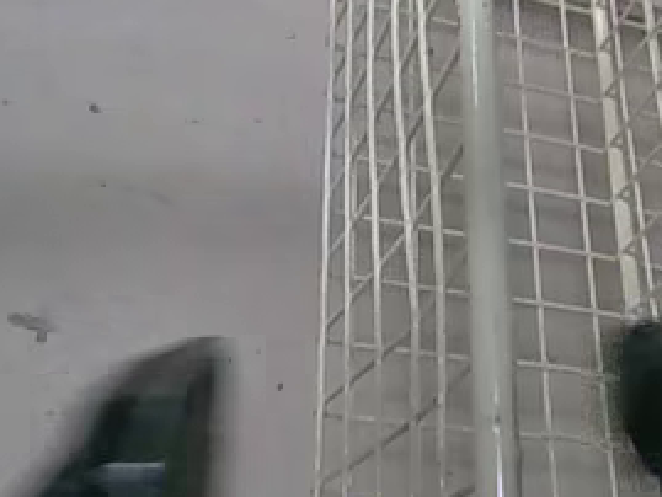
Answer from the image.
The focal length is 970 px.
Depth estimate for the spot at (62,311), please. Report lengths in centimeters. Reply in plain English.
The estimated depth of the spot at (62,311) from the camera is 18.0 cm.
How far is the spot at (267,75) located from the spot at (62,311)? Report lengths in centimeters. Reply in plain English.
The real-world distance between the spot at (267,75) and the spot at (62,311) is approximately 7.2 cm.
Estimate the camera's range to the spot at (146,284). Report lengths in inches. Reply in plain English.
The spot at (146,284) appears at a camera distance of 7.4 in.
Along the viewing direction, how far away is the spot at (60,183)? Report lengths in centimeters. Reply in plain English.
From the viewpoint of this photo, the spot at (60,183) is 19.2 cm away.
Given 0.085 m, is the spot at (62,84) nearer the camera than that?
no
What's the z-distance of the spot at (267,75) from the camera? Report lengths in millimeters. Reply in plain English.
The distance between the lens and the spot at (267,75) is 217 mm.
